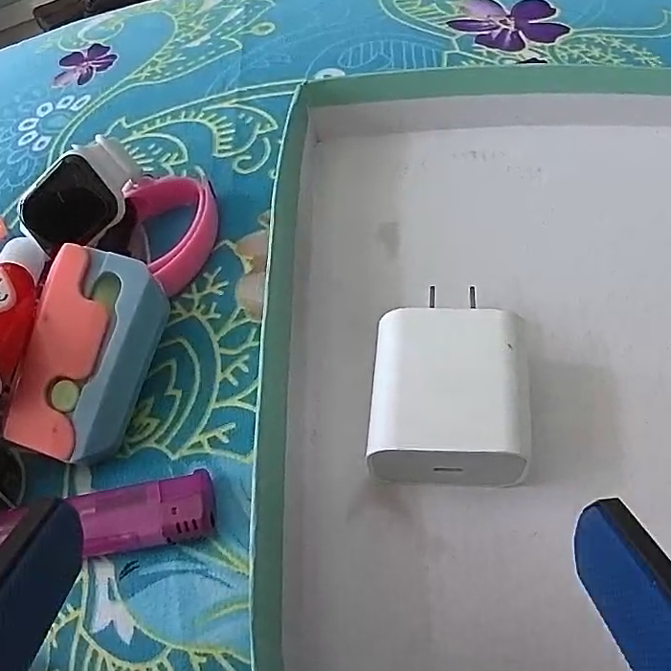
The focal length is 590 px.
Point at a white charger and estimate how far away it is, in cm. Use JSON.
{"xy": [448, 396], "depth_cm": 14.3}
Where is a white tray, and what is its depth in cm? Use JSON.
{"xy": [276, 291], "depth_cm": 17.2}
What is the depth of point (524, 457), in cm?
13.4
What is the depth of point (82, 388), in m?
0.172
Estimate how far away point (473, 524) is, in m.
0.150
